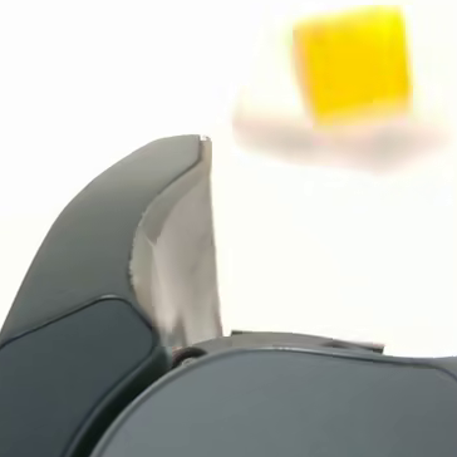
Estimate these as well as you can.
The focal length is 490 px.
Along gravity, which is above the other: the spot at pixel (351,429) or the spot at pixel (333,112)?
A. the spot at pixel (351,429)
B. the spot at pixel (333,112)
A. the spot at pixel (351,429)
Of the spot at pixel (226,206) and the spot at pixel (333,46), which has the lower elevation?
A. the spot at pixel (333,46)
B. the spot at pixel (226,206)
B. the spot at pixel (226,206)
